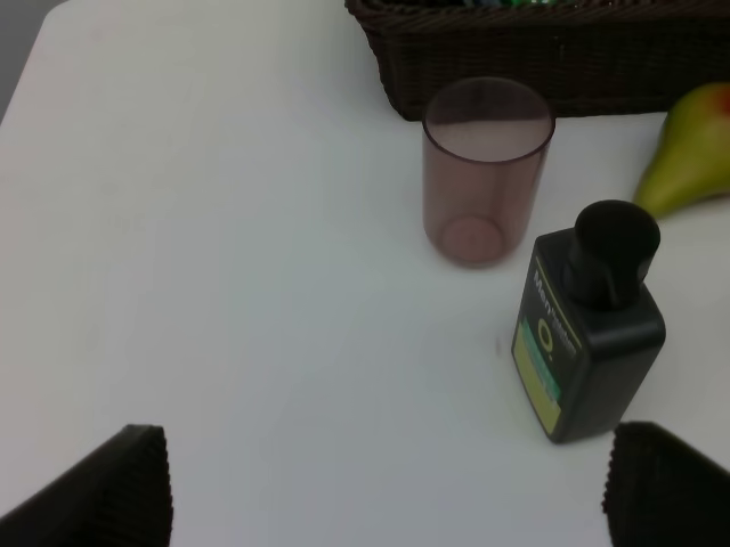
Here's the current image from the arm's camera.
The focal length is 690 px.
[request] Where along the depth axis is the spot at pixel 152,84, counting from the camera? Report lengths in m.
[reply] ~0.504 metres
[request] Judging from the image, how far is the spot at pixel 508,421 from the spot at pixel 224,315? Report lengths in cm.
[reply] ~16.7 centimetres
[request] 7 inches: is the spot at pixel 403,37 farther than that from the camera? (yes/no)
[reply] yes
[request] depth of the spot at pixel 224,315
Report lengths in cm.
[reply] ~39.5 centimetres
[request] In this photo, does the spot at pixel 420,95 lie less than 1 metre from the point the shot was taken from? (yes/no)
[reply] yes
